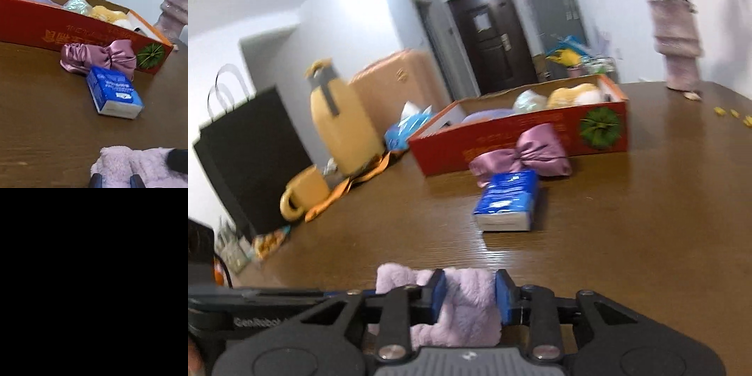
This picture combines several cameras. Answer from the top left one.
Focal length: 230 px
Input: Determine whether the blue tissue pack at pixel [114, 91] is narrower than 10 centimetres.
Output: Yep
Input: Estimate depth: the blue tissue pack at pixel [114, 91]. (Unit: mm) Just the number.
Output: 266
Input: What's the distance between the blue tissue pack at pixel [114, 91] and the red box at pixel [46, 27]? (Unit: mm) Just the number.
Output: 145
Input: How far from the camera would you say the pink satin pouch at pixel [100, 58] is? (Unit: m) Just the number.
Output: 0.302
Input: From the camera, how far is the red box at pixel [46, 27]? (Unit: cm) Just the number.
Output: 29.7
